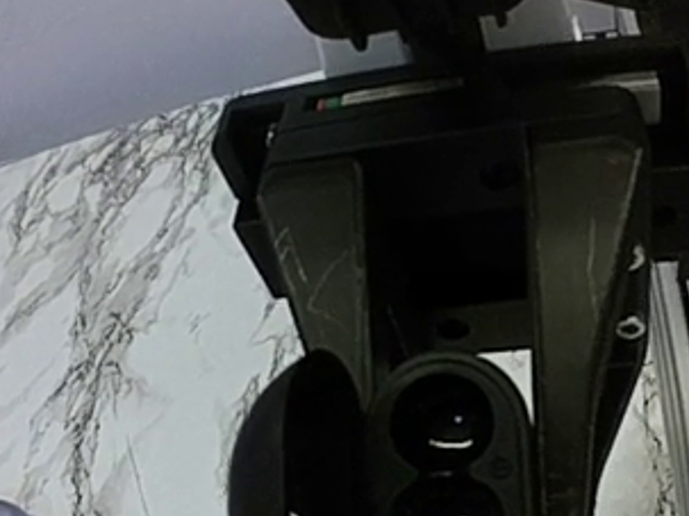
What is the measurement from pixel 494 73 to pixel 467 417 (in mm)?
68

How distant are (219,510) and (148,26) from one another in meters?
0.465

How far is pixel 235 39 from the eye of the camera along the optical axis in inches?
26.48

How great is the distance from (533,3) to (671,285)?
0.894 feet

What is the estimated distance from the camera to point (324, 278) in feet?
0.416

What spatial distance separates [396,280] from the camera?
0.472ft

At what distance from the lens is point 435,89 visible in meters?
0.143

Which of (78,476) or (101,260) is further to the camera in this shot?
(101,260)

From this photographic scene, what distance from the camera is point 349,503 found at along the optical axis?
0.098 metres

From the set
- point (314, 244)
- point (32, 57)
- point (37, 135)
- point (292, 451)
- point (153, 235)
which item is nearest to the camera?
point (292, 451)

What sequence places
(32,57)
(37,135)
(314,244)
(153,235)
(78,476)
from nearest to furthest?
(314,244)
(78,476)
(153,235)
(32,57)
(37,135)

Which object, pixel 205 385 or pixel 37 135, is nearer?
pixel 205 385

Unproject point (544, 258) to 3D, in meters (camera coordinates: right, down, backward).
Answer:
(0.031, 0.000, -0.116)

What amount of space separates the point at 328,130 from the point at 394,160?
0.049 ft

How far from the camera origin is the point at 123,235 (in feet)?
1.844

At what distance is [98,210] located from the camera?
23.64 inches

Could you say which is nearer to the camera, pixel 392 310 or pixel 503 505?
pixel 503 505

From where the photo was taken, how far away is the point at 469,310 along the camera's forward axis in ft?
0.519

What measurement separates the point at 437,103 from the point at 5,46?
689 millimetres

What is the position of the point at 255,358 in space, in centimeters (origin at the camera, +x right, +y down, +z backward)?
(-5.1, 5.7, -43.5)

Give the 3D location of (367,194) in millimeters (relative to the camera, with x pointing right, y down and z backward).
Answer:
(4, -11, -136)

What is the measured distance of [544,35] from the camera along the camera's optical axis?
0.144 metres

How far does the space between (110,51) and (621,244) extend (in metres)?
0.668
